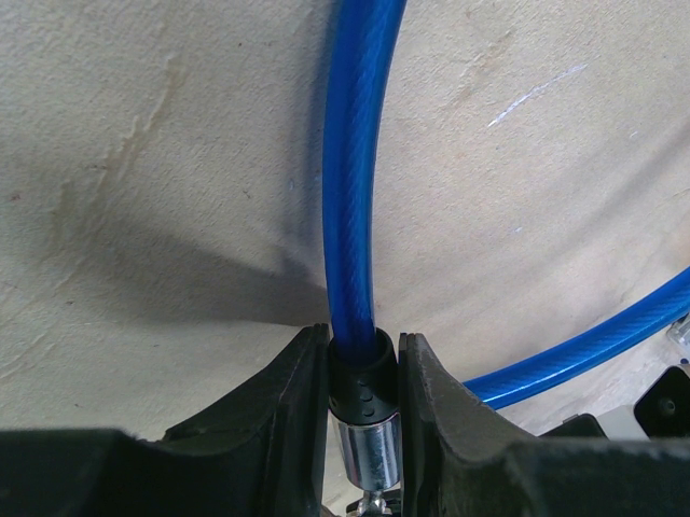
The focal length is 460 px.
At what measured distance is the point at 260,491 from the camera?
6.5 cm

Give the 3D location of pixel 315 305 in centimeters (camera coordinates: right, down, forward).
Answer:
(-0.9, 1.5, 15.2)

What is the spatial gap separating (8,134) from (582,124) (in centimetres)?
15.6

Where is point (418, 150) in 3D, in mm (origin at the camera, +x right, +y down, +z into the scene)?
(21, -30, 128)

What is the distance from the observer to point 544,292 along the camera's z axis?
221 millimetres

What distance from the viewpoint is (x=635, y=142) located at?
0.172 metres

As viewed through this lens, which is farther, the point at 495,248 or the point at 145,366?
the point at 495,248

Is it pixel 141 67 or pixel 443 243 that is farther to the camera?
pixel 443 243

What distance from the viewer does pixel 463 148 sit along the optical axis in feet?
0.441

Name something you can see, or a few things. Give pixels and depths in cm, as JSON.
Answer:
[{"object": "black collar", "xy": [363, 382], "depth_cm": 13.1}, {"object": "chrome lock cylinder", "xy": [369, 457], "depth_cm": 14.9}]

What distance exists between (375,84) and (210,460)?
80mm

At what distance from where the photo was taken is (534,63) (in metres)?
0.125

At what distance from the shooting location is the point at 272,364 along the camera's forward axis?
0.354 ft

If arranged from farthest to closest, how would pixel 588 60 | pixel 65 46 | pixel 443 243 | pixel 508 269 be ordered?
pixel 508 269 > pixel 443 243 > pixel 588 60 > pixel 65 46

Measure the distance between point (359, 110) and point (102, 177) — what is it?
0.054 metres

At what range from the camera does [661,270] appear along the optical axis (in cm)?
28.0

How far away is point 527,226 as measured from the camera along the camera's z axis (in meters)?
0.177

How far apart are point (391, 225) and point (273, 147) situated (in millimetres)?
49
